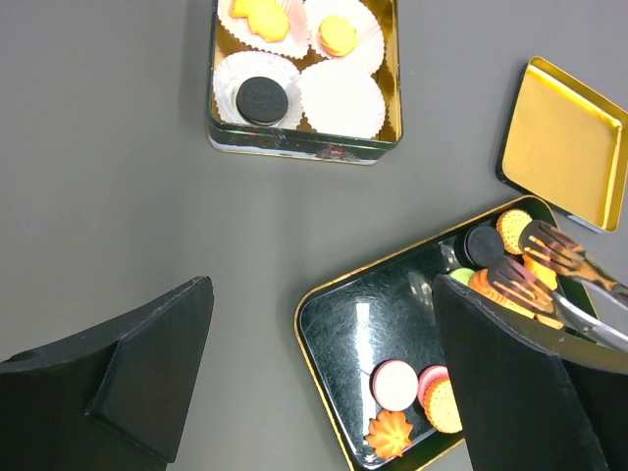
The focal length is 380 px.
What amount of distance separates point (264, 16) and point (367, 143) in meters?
0.15

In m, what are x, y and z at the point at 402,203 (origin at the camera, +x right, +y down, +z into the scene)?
(0.086, -0.033, 0.395)

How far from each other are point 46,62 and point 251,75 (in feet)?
0.57

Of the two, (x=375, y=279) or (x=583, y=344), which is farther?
(x=375, y=279)

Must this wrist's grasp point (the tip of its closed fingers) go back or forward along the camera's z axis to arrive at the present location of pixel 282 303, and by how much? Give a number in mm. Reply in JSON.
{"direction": "forward", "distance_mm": 194}

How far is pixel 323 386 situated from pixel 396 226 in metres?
0.17

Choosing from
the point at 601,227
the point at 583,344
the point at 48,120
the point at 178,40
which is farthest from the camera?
the point at 601,227

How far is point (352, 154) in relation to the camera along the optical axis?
36.4 cm

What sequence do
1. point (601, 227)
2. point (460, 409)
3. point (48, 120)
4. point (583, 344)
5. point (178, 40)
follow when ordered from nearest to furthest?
point (583, 344), point (460, 409), point (48, 120), point (178, 40), point (601, 227)

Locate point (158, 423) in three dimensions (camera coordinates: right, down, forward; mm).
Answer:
(-43, 51, 103)

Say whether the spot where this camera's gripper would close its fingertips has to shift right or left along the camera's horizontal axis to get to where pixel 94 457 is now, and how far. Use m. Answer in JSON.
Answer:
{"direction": "left", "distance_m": 0.047}

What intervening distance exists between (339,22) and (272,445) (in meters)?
0.40

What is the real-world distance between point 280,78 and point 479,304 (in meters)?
0.30

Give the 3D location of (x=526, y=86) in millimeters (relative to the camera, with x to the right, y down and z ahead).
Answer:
(257, -185, 470)

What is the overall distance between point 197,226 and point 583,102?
0.50 m

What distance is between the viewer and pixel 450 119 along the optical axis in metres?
0.43

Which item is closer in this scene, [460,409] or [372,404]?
[460,409]

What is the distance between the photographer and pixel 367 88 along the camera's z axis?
0.37 m

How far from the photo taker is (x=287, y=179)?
0.36 metres

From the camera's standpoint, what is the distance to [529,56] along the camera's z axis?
48.1 cm

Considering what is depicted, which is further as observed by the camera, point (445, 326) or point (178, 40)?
point (178, 40)

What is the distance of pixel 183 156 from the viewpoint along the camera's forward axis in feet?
1.12

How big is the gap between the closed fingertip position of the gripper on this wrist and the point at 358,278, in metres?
0.22

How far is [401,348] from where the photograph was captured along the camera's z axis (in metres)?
0.36

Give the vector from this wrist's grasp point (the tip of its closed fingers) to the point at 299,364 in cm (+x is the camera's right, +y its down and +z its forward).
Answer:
(-1.8, 9.5, 19.0)

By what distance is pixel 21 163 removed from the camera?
30.5 cm

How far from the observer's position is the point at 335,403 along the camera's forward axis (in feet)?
1.11
